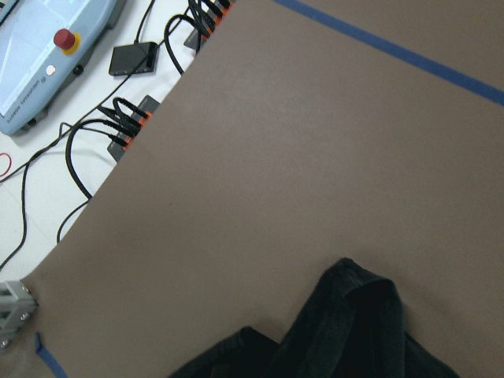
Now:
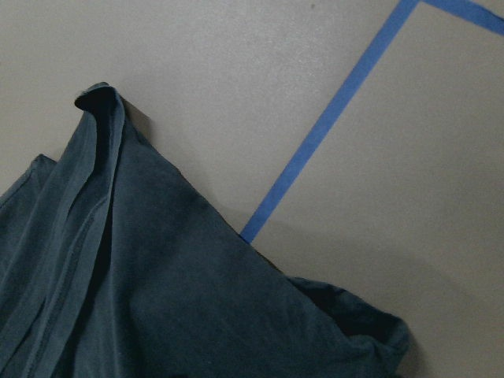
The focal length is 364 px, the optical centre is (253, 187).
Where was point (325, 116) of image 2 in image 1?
out of view
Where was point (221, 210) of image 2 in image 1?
out of view
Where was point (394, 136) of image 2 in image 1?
out of view
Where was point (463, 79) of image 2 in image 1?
out of view
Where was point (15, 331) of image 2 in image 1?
out of view
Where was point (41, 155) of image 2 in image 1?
[248, 327]
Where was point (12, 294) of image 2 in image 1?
out of view
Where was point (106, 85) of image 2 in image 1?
[350, 261]
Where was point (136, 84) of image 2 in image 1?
[378, 259]
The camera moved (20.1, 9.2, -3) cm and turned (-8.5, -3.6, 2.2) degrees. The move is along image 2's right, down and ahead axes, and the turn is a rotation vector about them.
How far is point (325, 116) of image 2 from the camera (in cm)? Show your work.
Same point in image 1: out of view, so can't triangulate
Depth ≈ 22.5 cm
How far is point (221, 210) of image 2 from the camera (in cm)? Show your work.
Same point in image 1: out of view, so can't triangulate
Depth ≈ 24.8 cm
